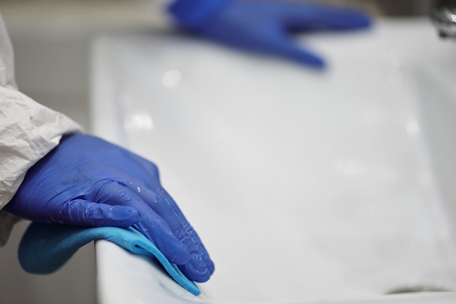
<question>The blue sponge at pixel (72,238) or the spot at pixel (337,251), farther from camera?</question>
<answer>The spot at pixel (337,251) is the farther one.</answer>
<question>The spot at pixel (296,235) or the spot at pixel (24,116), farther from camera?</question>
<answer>The spot at pixel (296,235) is the farther one.</answer>
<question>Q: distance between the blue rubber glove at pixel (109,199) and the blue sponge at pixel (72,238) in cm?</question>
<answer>Somewhere around 4.4 centimeters.</answer>
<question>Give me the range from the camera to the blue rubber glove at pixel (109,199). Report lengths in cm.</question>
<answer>That's 70.6 centimeters.</answer>
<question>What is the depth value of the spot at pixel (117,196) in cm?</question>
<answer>It's roughly 70.5 centimeters from the lens.</answer>
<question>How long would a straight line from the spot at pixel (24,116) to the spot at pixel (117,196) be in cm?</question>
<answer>~11.1 centimeters</answer>
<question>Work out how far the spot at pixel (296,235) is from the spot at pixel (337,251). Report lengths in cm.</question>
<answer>Approximately 4.7 centimeters.</answer>
